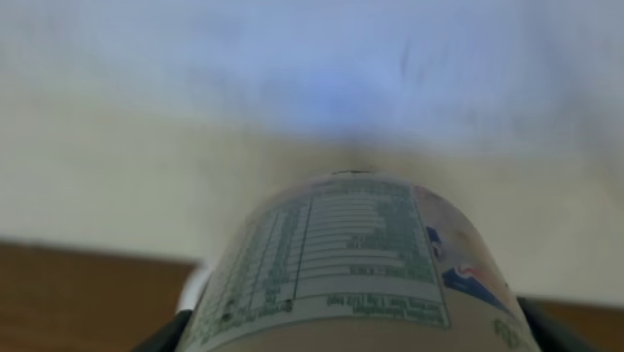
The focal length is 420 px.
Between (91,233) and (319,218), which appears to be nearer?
(319,218)

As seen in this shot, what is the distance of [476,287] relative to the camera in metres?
0.07

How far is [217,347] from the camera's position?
0.223 ft

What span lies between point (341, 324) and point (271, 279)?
0.058ft

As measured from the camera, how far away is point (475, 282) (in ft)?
0.25

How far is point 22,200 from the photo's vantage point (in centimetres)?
24.9

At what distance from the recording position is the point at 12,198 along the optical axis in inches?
9.77

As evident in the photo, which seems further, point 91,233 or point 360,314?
point 91,233

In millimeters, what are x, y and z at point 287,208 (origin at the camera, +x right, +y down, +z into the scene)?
(-5, 7, 97)

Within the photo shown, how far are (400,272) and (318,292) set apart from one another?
0.01m

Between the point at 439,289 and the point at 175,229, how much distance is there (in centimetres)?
21.4

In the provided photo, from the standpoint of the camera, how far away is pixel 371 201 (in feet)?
0.30

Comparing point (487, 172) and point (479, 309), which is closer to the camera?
point (479, 309)

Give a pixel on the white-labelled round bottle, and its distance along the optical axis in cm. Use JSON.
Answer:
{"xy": [352, 281], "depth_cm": 7.1}

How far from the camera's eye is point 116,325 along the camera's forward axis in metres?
0.25

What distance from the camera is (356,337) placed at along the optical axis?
0.06 m

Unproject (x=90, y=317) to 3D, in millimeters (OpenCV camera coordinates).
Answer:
(-127, 82, 250)

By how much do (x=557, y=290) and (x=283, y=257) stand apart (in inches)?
10.45
